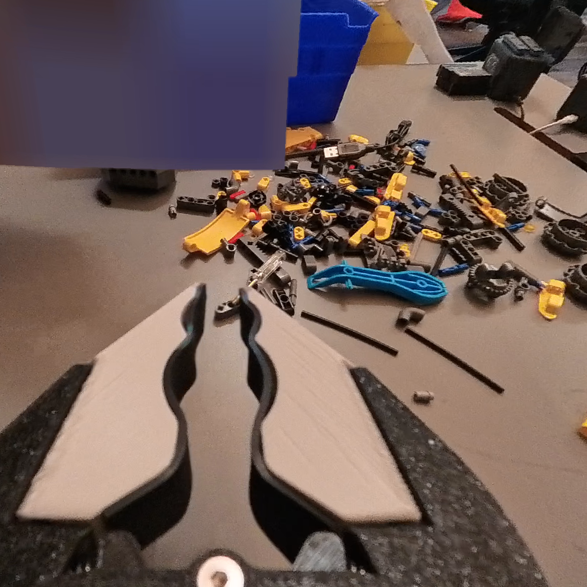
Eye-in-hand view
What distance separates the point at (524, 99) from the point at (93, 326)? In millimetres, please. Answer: ~632 millimeters
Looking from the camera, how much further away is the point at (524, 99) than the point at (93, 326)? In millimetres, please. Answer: ~385 millimeters
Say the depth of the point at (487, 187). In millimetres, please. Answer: ~414 millimeters
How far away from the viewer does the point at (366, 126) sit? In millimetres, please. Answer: ~493 millimeters
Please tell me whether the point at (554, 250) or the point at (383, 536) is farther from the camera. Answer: the point at (554, 250)
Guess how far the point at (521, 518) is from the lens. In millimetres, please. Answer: ~205 millimeters
